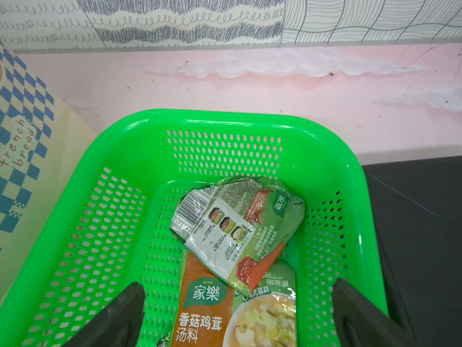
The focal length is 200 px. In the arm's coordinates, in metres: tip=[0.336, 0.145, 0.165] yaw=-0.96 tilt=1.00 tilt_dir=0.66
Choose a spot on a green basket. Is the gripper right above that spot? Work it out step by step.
Green basket: pixel (124, 149)
Where the gripper would land: (245, 297)
Error right in the image ≈ -0.129 m
Error up in the image ≈ 0.129 m
Image right, in the arm's axes = (cos(yaw), sin(yaw)) = (cos(-0.96), sin(-0.96)) = (0.574, -0.819)
Image up, in the arm's axes = (-sin(yaw), cos(yaw)) = (0.819, 0.574)
Move = error right · image right + error up · image up = -0.129 · (0.574, -0.819) + 0.129 · (0.819, 0.574) = (0.032, 0.180) m
Target = tip + move = (0.336, 0.145) + (0.032, 0.180) = (0.368, 0.325) m
Distance to move = √(0.032² + 0.180²) = 0.183 m
Lined up (within 0.02 m)? 0.183 ≥ 0.02, so no
